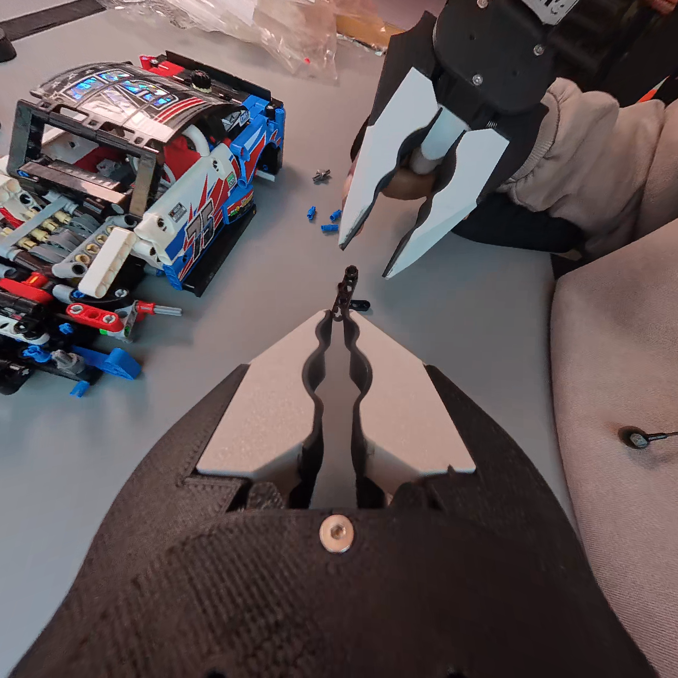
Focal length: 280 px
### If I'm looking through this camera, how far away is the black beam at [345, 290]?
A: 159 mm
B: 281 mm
A

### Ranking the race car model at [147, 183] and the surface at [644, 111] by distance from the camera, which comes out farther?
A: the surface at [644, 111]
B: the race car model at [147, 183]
A

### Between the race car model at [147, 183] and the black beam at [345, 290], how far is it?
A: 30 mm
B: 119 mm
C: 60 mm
B

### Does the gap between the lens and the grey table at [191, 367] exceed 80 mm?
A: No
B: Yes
B

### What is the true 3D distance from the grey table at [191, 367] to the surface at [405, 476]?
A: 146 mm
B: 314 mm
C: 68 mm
A

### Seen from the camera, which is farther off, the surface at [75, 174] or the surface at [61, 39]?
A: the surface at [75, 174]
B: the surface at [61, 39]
B

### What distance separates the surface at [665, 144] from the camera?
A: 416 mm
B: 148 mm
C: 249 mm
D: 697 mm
C

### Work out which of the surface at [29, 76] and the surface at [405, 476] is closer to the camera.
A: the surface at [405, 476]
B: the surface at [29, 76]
A

